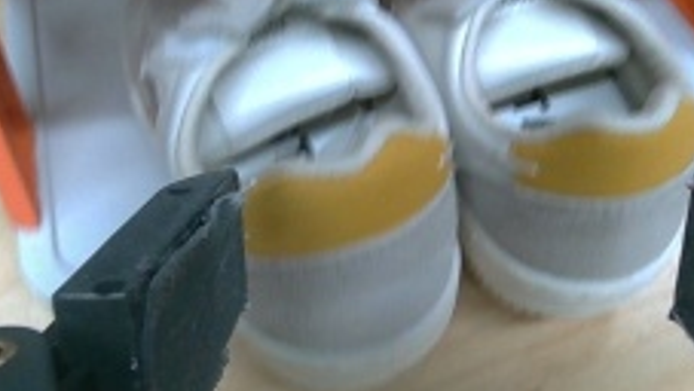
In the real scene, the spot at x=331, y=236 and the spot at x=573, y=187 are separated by 53 millimetres, point to point.
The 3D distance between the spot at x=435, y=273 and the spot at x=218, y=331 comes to 67 millimetres.
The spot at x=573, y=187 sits 137 millimetres from the camera.
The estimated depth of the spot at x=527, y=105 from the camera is 169 millimetres.
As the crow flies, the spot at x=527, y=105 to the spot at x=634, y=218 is 43 millimetres.
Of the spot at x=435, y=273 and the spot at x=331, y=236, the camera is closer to the spot at x=331, y=236.
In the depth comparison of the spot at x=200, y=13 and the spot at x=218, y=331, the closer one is the spot at x=218, y=331.
